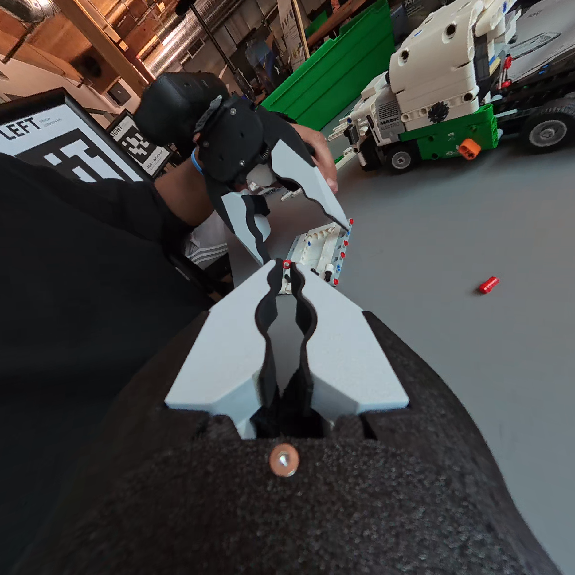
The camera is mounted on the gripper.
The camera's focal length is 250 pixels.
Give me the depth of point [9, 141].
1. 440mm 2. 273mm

1

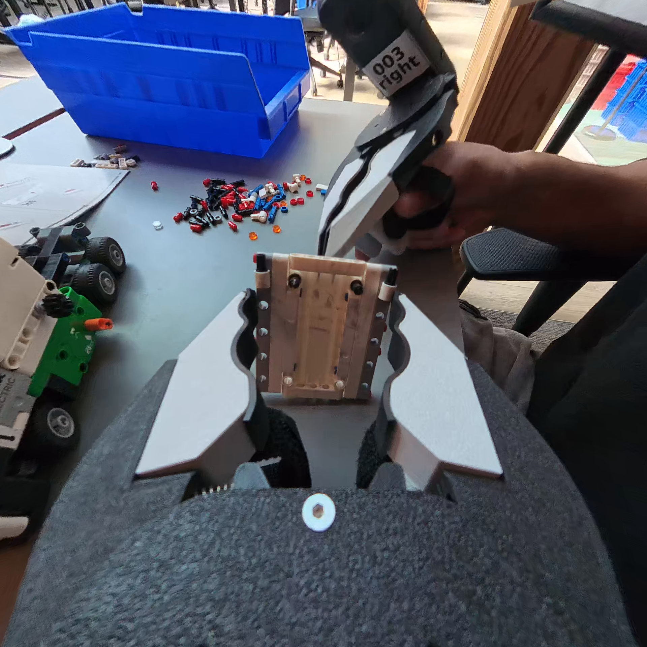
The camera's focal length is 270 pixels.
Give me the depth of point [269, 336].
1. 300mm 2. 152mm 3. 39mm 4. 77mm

2

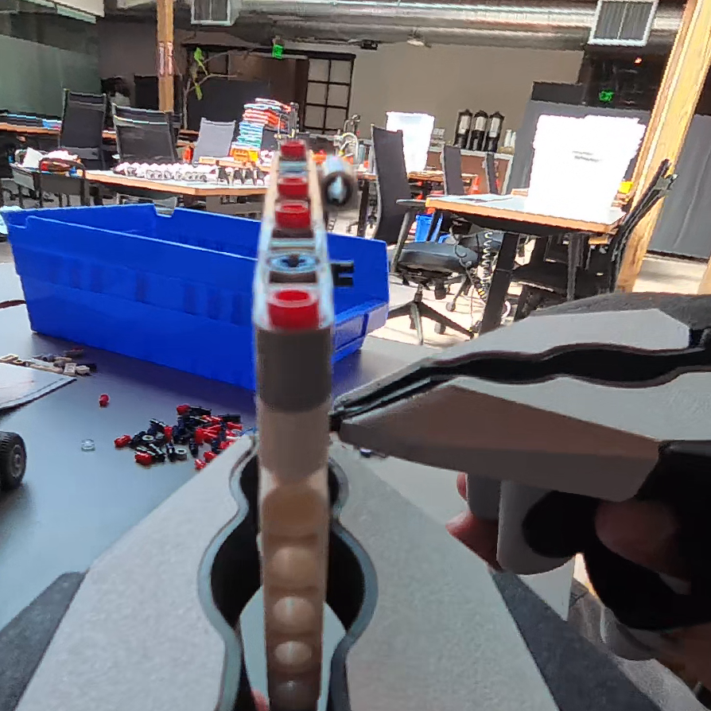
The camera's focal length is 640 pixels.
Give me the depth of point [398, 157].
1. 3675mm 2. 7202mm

1

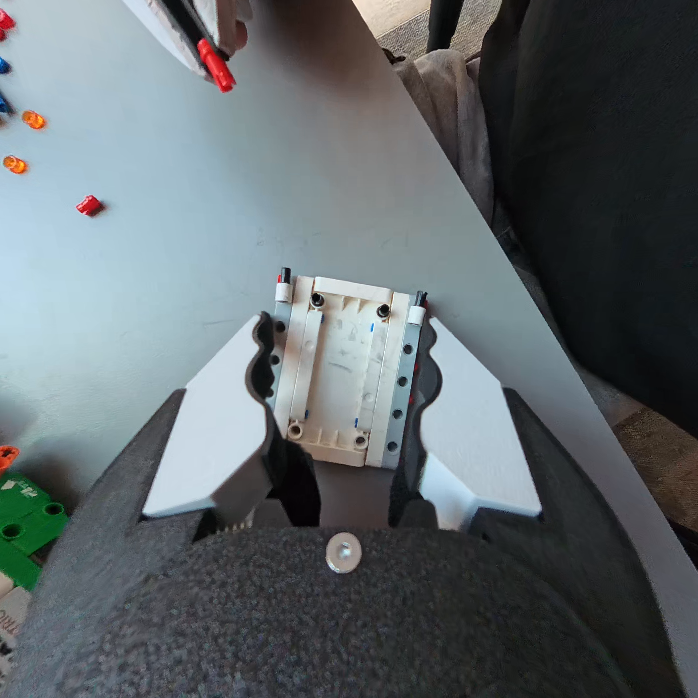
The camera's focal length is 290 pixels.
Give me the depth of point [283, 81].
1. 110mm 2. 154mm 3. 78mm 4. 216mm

2

